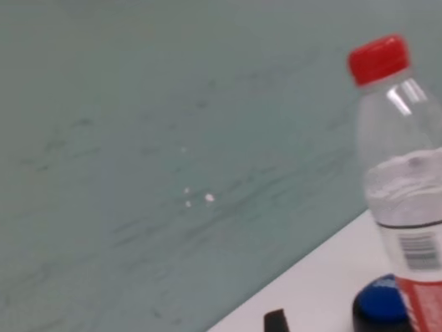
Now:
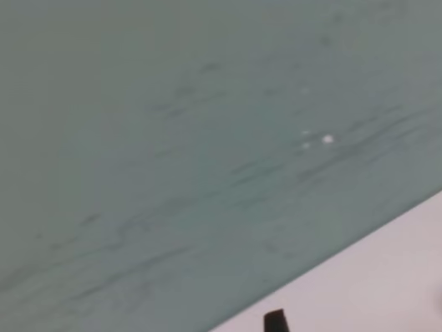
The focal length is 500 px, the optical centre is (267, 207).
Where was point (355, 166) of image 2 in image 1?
[238, 224]
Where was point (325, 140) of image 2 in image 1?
[206, 198]
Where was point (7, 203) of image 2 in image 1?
out of view
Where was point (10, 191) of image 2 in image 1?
out of view
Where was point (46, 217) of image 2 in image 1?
out of view
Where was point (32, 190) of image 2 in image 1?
out of view
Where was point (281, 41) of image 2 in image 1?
[157, 103]
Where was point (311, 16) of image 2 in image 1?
[184, 80]
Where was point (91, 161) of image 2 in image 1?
out of view
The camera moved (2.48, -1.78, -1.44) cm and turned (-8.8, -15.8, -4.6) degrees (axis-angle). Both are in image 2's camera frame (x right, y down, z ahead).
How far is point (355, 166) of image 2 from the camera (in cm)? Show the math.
In image 1: (238, 224)
Lens distortion: small
With the camera's turn undone = (238, 224) rotated by (8.8, 15.8, 4.6) degrees = (380, 149)
Shift in x = 380 - 355 = 25 px
Pixels from centre = 380 - 267 = 113 px
Depth = (focal length * move right - pixels from centre * move ahead) / shift = (500 * 2.48 - 113 * (-1.44)) / 25 = (1240 - (-162.72)) / 25 = 1402.72 / 25 = 56.1 cm
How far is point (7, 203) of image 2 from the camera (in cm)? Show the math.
In image 1: out of view, so can't triangulate
Depth ≈ 43.6 cm
